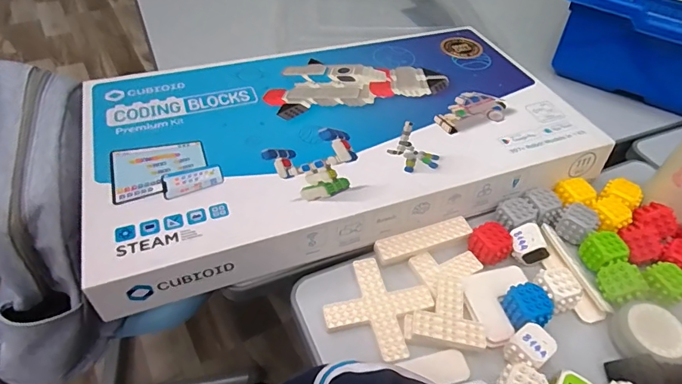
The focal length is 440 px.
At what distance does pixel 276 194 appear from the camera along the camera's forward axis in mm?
421

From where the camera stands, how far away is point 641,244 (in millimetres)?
445

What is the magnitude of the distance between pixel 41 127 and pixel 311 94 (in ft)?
0.961

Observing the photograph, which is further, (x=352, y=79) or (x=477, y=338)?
(x=352, y=79)

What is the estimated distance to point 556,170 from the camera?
0.490 metres

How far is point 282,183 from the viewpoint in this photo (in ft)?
1.420

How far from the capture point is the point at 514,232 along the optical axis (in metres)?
0.452

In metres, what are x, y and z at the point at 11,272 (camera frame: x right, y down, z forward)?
(-0.358, 0.087, 0.479)

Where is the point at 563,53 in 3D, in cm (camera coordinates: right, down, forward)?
(35.0, -21.7, 69.4)

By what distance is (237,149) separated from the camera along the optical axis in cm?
46.1

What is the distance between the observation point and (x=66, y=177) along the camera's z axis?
45.7 centimetres

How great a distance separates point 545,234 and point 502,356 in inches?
5.77

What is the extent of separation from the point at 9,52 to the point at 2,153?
5.527 feet

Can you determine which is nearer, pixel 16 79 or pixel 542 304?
pixel 542 304

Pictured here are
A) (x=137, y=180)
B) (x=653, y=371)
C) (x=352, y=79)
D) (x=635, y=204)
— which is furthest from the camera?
(x=352, y=79)

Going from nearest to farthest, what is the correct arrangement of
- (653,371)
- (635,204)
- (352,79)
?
(653,371) → (635,204) → (352,79)

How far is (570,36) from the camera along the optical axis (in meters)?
0.664

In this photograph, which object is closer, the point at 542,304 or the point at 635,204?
the point at 542,304

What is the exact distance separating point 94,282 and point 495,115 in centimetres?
45.0

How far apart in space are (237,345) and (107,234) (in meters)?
0.681

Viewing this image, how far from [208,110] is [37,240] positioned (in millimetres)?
224

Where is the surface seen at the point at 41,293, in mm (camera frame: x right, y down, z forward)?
(-349, 118, 514)

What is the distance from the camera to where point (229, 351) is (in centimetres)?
97.9
